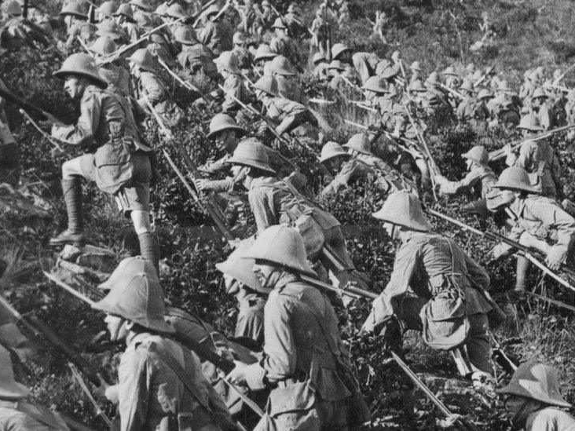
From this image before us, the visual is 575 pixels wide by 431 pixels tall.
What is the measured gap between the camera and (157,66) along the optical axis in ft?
54.1

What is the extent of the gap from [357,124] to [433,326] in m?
9.61

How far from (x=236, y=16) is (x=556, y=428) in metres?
20.9

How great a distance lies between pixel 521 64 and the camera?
2981 centimetres

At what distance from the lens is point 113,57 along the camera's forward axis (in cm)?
1286

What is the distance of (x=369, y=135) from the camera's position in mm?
16595

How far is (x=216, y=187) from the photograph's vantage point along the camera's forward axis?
10673 mm

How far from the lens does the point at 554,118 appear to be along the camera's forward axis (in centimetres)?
2024

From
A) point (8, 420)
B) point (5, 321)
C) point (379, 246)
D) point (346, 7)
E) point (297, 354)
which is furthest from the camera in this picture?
point (346, 7)

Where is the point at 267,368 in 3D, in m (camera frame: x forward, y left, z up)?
(5.84, 0.14, -1.05)

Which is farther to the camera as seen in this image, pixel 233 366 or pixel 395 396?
pixel 395 396

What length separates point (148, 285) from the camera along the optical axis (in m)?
5.58

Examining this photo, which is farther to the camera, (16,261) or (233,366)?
(16,261)

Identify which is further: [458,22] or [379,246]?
[458,22]

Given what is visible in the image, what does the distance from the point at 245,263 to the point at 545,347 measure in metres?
4.98

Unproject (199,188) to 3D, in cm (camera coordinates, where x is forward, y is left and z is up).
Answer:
(1090, 112, 34)

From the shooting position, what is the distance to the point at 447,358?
965 cm

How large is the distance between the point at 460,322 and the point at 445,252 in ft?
2.27

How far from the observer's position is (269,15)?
24.8m

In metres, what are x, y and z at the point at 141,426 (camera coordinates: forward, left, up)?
(5.36, 0.92, -1.33)

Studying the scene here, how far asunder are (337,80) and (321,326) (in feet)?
50.7

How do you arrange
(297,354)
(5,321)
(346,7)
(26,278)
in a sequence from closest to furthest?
(297,354), (5,321), (26,278), (346,7)

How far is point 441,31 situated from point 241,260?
25.9 m
